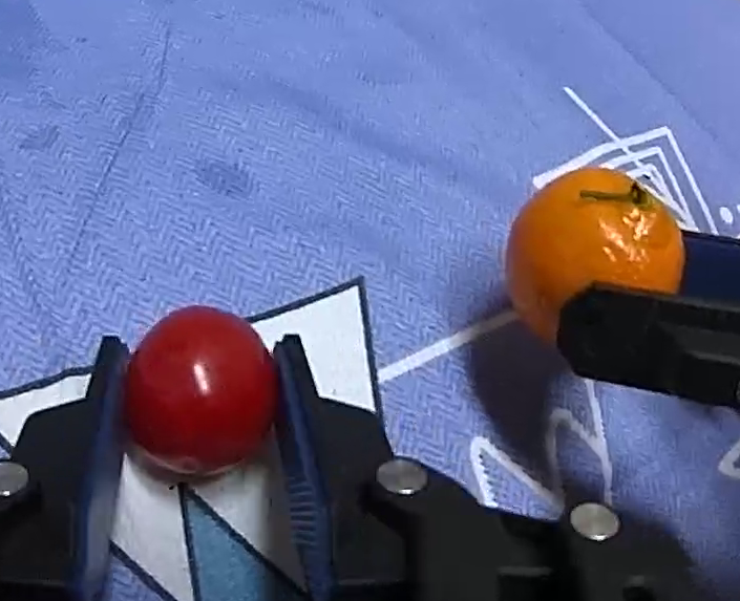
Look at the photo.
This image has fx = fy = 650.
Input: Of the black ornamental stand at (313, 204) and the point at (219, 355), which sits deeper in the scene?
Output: not found
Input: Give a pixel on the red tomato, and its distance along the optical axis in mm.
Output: (202, 387), 105 millimeters
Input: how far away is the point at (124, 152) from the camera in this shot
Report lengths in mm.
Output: 150
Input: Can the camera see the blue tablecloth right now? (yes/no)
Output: yes
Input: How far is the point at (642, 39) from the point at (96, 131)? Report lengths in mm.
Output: 248
